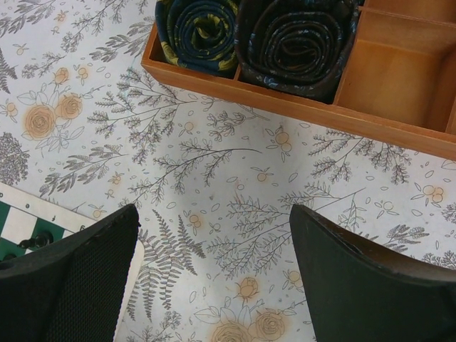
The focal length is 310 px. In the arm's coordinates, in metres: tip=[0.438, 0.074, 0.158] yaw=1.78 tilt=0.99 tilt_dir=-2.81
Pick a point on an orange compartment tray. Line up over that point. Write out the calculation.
Orange compartment tray: pixel (339, 115)
Where the gripper would land: (246, 208)
Error right in the picture ≈ 0.079 m
Error up in the picture ≈ 0.074 m
Picture right, in the arm's axes = (cos(yaw), sin(yaw)) = (cos(1.78), sin(1.78)) = (-0.208, 0.978)
Picture up, in the arm's axes = (-sin(yaw), cos(yaw)) = (-0.978, -0.208)
Move = error right × picture right + error up × picture up = 0.079 × (-0.208, 0.978) + 0.074 × (-0.978, -0.208) = (-0.089, 0.062) m
Goal = tip + move = (0.438, 0.074) + (-0.089, 0.062) = (0.349, 0.136) m
Length of the move = √((-0.089)² + 0.062²) = 0.108 m
Lined up before moving (within 0.02 m)? 0.108 ≥ 0.02, so no
